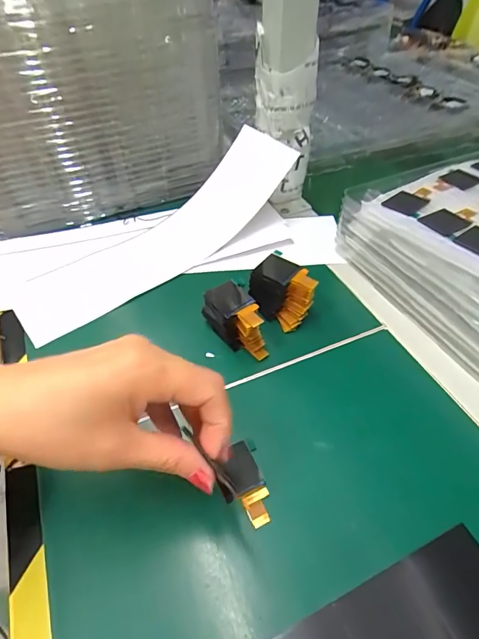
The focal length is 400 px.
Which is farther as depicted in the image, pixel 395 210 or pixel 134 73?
pixel 134 73

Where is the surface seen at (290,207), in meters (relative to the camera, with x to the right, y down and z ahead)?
(0.061, -0.134, 0.475)

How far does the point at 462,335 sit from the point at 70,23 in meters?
0.404

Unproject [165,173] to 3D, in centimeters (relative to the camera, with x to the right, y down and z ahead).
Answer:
(-8.5, -16.7, 45.5)

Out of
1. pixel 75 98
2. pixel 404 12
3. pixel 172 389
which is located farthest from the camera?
pixel 404 12

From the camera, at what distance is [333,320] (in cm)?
34.0

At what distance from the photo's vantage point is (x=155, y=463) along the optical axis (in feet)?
0.625

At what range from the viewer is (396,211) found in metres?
0.337

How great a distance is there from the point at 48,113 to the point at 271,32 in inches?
8.62

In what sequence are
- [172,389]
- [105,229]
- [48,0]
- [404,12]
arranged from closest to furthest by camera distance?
[172,389] → [48,0] → [105,229] → [404,12]

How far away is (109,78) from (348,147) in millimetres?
302

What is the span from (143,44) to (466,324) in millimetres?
369

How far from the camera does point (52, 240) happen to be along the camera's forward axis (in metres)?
0.428

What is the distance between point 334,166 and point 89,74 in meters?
0.323

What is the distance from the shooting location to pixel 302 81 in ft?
1.235

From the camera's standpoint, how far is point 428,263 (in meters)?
0.307

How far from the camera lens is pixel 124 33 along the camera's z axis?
0.355 m

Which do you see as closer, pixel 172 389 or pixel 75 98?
pixel 172 389

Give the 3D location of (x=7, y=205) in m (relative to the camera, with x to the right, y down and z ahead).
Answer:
(-0.238, -0.117, 0.407)

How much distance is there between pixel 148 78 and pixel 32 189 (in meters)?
0.162

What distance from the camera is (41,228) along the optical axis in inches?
17.12

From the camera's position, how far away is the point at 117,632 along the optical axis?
0.278 meters

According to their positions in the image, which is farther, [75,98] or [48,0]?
[75,98]
